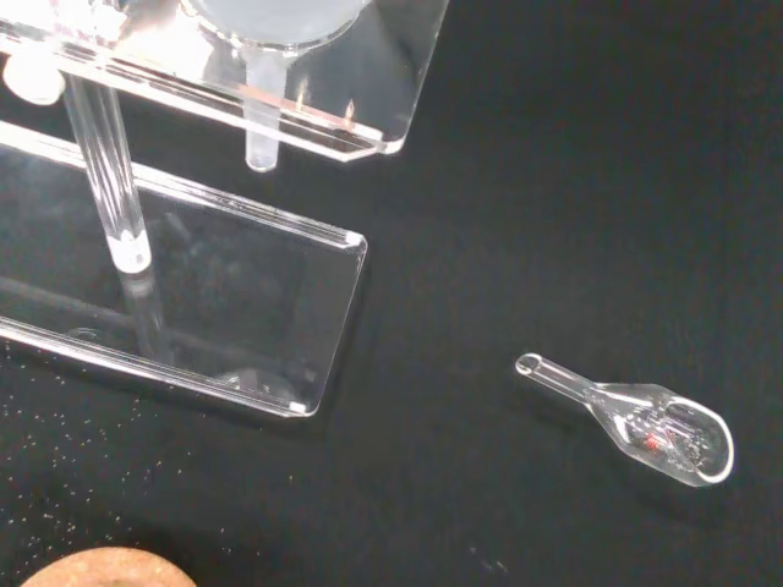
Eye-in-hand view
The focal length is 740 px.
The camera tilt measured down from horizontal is 63°.
